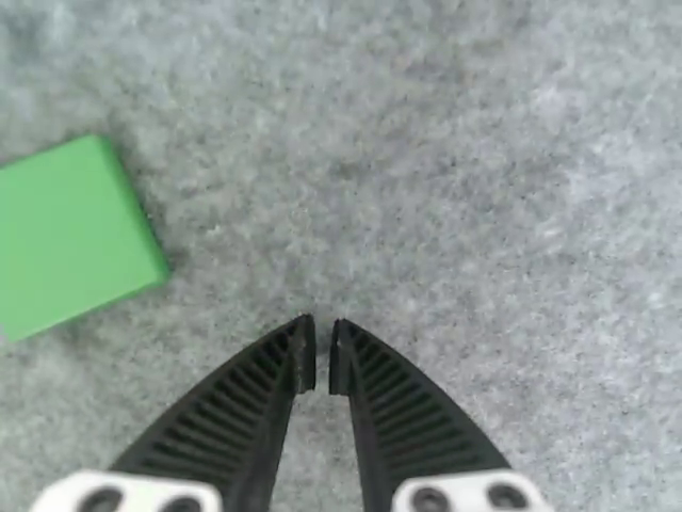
camera to the spot at x=25, y=328 distance pls
Measure in inches.
roughly 4.1 inches
Tell me the distance from the camera to the spot at x=377, y=16. Measure in inches.
roughly 4.6 inches
Estimate how far from the lens the spot at x=158, y=443 is. Measure in inches.
roughly 3.3 inches
Which one is more distant from the lens: the spot at x=455, y=463 or the spot at x=471, y=189?
the spot at x=471, y=189
depth from camera for the spot at x=128, y=141
Measure in inches.
roughly 4.5 inches
What's the depth to the spot at x=411, y=258, in inches?
roughly 4.9 inches
